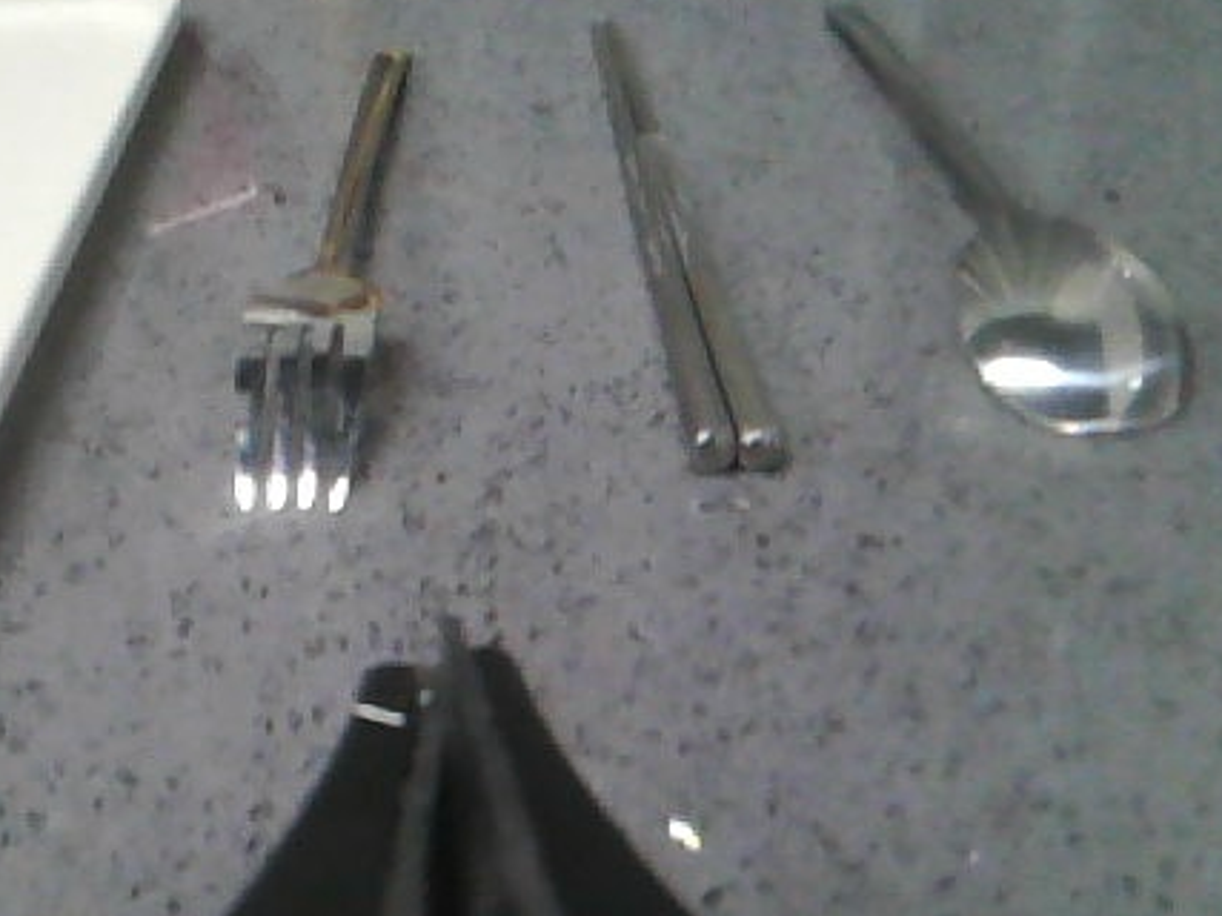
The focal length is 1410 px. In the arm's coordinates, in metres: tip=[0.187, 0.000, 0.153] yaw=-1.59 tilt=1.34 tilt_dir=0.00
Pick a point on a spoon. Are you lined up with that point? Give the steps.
Spoon: at (1068, 322)
Spot straight below the gripper: below the picture
Offset right in the picture ≈ 0.104 m
Offset up in the picture ≈ 0.132 m
Picture right, in the arm's axes = (cos(yaw), sin(yaw)) = (cos(-1.59), sin(-1.59)) = (-0.019, -1.000)
Picture up, in the arm's axes = (-sin(yaw), cos(yaw)) = (1.000, -0.019)
Move = offset right × picture right + offset up × picture up = 0.104 × (-0.019, -1.000) + 0.132 × (1.000, -0.019) = (0.130, -0.107) m
Goal = tip + move = (0.187, 0.000) + (0.130, -0.107) = (0.317, -0.107) m
Distance to move = √(0.130² + (-0.107)²) = 0.168 m
Lined up (within 0.02 m)? 0.168 ≥ 0.02, so no
